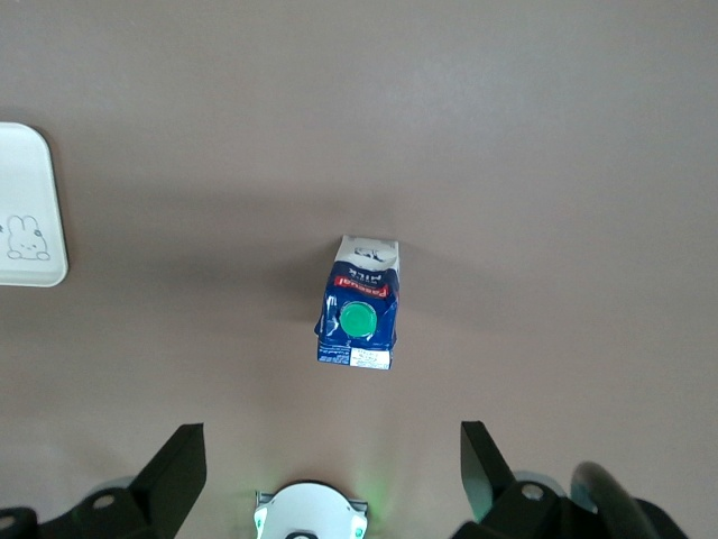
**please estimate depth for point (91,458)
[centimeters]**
71.6 centimeters

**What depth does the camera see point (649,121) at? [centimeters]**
53.0 centimeters

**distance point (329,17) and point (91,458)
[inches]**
30.2 inches

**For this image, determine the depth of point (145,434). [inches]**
27.4 inches

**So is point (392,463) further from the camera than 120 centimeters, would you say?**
no

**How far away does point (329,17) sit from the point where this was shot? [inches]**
20.0 inches

